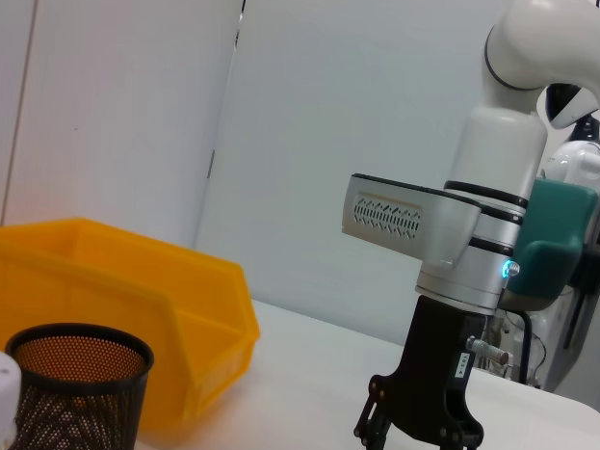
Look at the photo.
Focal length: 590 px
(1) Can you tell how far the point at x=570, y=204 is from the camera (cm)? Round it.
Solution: It's roughly 163 centimeters from the lens.
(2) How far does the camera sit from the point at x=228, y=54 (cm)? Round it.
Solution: Maybe 85 centimeters.
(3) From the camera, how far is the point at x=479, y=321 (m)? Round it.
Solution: Roughly 0.40 meters from the viewpoint.
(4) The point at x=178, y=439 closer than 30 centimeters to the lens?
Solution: no
